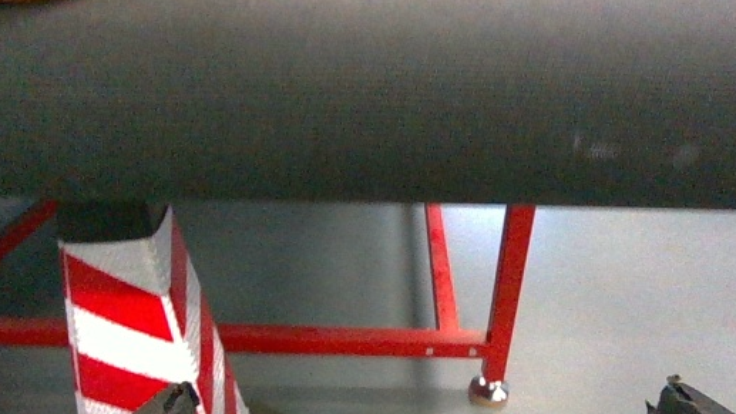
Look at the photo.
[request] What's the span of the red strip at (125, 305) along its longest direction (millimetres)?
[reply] Approximately 124mm.
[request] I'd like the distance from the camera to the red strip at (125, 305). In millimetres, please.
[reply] The depth is 672mm.
